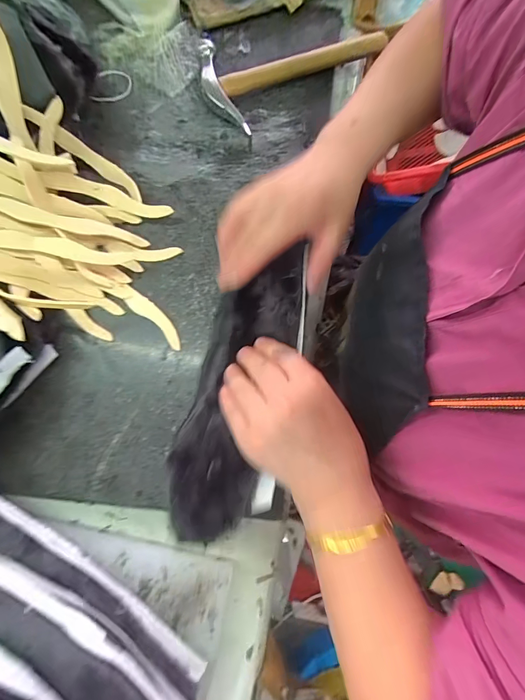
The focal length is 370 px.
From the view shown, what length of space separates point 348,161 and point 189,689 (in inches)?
17.72

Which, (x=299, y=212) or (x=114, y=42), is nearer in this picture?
(x=299, y=212)

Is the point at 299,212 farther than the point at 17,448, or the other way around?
the point at 17,448

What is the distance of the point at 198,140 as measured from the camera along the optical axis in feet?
1.464

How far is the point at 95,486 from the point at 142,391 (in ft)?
0.336

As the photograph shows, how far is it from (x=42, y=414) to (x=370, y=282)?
35.6 centimetres

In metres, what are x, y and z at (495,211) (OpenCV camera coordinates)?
(0.151, -0.090, 0.237)

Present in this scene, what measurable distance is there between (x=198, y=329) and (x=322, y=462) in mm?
211

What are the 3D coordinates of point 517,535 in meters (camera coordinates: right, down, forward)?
(0.134, 0.097, 0.192)

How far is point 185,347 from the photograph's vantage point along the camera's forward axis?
395 millimetres

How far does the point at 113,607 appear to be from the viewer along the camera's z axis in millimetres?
306

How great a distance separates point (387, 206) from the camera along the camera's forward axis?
2.515 feet

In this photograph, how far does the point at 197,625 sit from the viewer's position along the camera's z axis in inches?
12.97

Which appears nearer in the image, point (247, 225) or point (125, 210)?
point (247, 225)

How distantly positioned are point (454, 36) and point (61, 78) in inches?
13.89

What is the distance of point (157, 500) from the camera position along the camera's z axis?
363mm

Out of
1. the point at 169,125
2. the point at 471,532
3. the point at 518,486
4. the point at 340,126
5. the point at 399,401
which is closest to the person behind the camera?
the point at 518,486

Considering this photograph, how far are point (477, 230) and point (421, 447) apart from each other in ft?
0.503

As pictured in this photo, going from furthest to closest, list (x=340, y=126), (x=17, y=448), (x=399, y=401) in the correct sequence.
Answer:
(x=17, y=448), (x=340, y=126), (x=399, y=401)

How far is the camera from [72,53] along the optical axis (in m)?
0.405

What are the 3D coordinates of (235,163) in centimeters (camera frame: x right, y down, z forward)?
(-3.2, -22.4, 44.1)

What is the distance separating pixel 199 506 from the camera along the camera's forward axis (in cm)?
28.2

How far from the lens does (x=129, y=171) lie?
17.27 inches
